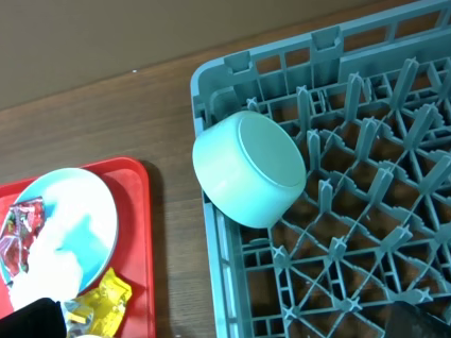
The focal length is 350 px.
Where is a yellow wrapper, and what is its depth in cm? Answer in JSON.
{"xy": [108, 297], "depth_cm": 41.2}
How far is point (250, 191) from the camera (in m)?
0.295
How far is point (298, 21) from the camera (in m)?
0.490
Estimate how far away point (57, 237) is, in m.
0.447
